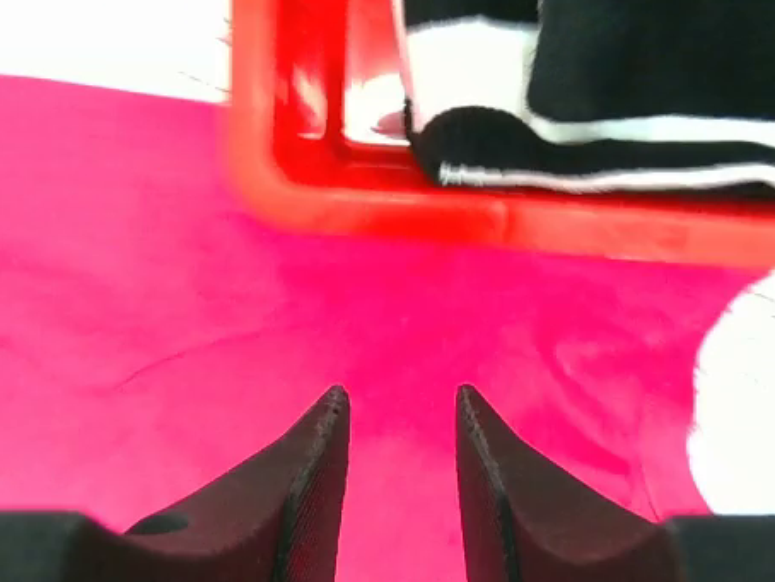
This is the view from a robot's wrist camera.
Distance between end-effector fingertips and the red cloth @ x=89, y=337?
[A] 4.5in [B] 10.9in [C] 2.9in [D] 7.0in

D

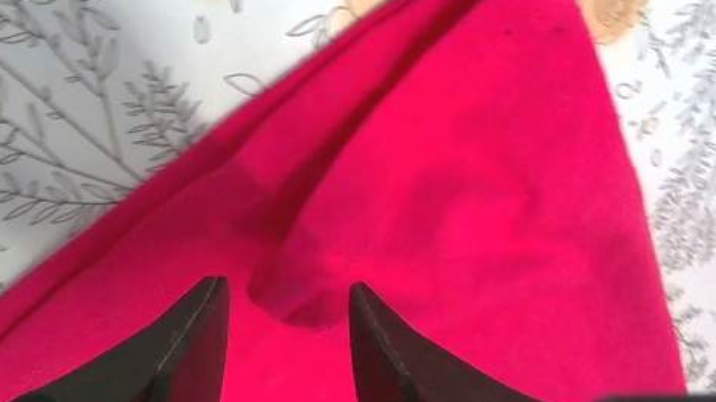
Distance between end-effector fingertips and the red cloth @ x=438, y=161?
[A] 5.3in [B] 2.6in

B

